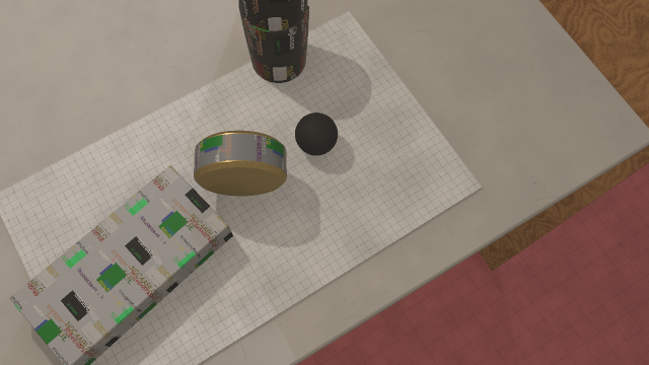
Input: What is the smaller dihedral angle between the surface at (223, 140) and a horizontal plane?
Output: about 15 deg
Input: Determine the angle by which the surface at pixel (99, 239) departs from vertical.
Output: about 90 deg
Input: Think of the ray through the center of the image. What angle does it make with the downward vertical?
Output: about 20 deg
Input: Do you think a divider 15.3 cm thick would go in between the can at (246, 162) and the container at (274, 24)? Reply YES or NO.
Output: NO
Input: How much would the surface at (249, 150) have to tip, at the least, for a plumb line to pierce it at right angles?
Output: about 17 deg
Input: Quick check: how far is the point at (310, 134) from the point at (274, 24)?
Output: about 14.3 cm
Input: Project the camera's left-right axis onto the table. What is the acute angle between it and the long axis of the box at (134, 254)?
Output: about 45 deg
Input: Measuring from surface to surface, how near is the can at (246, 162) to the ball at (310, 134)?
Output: about 2.0 cm
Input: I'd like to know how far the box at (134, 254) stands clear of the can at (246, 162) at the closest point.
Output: about 0.6 cm
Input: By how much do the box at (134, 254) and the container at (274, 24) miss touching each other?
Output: about 13.8 cm
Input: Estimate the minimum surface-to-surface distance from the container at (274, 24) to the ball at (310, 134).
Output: about 5.5 cm
